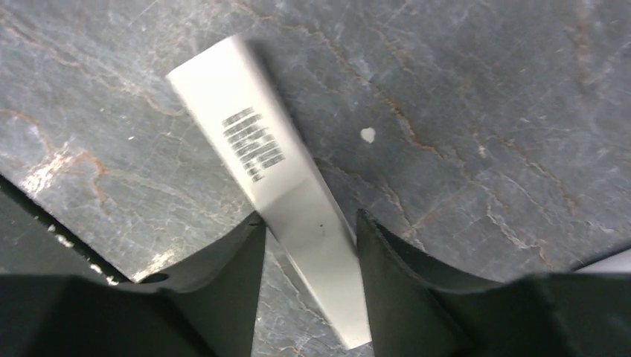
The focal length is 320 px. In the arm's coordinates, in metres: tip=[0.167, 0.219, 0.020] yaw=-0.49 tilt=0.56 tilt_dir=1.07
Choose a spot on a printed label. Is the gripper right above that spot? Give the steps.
Printed label: at (257, 152)
Going straight down, the gripper lands at: (310, 216)
Error right in the image ≈ -0.021 m
Error up in the image ≈ 0.034 m
Image right, in the arm's axes = (cos(yaw), sin(yaw)) = (cos(-0.49), sin(-0.49)) = (0.882, -0.471)
Image up, in the arm's axes = (-sin(yaw), cos(yaw)) = (0.471, 0.882)
Move = error right × image right + error up × image up = -0.021 × (0.882, -0.471) + 0.034 × (0.471, 0.882) = (-0.003, 0.040) m
Target = tip + move = (0.167, 0.219) + (-0.003, 0.040) = (0.164, 0.259) m
Distance to move = √((-0.003)² + 0.040²) = 0.040 m
Lined up (within 0.02 m)? 0.040 ≥ 0.02, so no
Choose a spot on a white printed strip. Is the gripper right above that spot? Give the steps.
White printed strip: at (219, 83)
Going straight down, the gripper lands at: (310, 216)
Error right in the image ≈ -0.032 m
Error up in the image ≈ 0.060 m
Image right, in the arm's axes = (cos(yaw), sin(yaw)) = (cos(-0.49), sin(-0.49)) = (0.882, -0.471)
Image up, in the arm's axes = (-sin(yaw), cos(yaw)) = (0.471, 0.882)
Move = error right × image right + error up × image up = -0.032 × (0.882, -0.471) + 0.060 × (0.471, 0.882) = (0.000, 0.068) m
Target = tip + move = (0.167, 0.219) + (0.000, 0.068) = (0.167, 0.287) m
Distance to move = √(0.000² + 0.068²) = 0.068 m
Lined up (within 0.02 m)? 0.068 ≥ 0.02, so no
